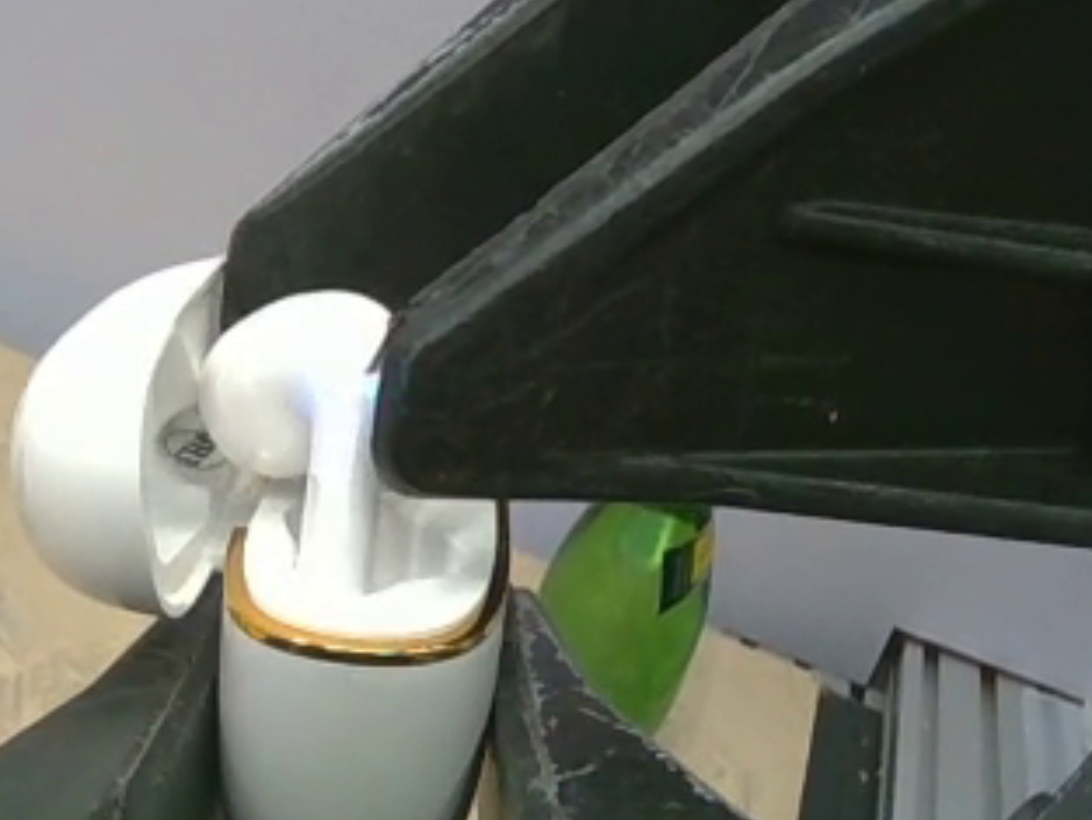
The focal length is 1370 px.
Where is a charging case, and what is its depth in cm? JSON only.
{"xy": [361, 640], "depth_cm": 9.8}
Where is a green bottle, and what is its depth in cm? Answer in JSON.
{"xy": [633, 570], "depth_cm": 52.2}
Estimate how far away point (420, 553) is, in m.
0.105
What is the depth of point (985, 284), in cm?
11.3
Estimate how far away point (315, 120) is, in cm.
71.4
